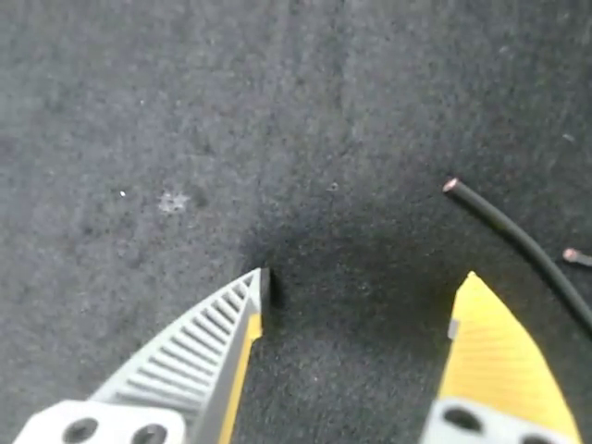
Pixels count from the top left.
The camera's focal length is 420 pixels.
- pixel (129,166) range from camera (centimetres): 10.9
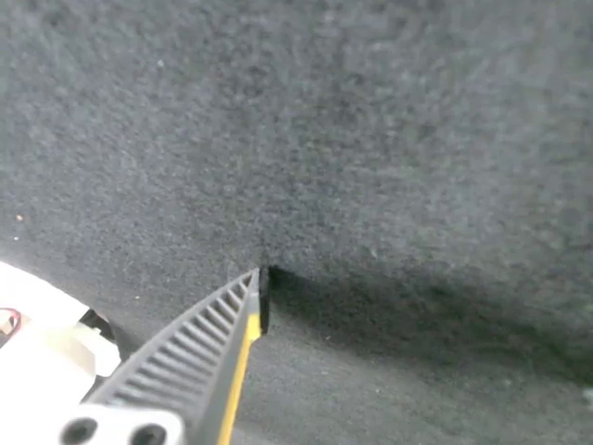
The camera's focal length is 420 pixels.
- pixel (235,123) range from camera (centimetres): 10.1
